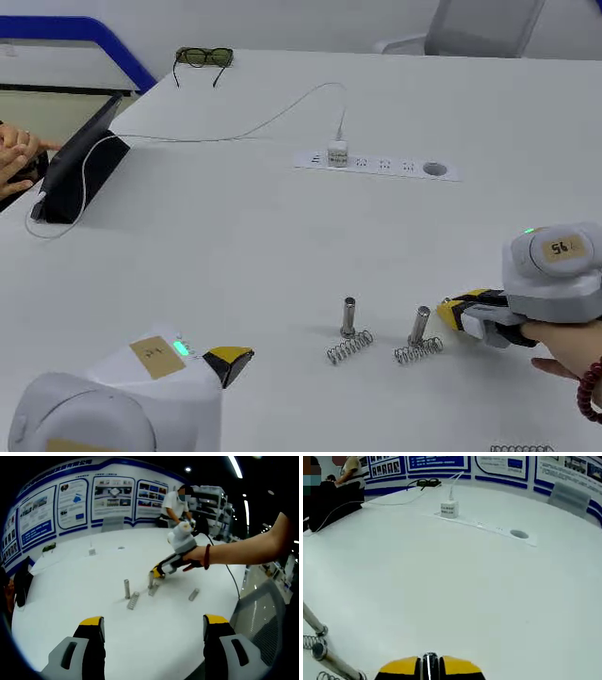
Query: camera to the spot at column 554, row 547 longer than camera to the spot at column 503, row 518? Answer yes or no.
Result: no
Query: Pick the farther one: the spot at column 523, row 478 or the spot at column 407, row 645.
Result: spot at column 523, row 478
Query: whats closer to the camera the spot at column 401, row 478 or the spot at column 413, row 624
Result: spot at column 413, row 624
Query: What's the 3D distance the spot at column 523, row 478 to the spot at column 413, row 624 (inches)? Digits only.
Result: 81.0
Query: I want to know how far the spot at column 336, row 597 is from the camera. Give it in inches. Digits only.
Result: 6.5
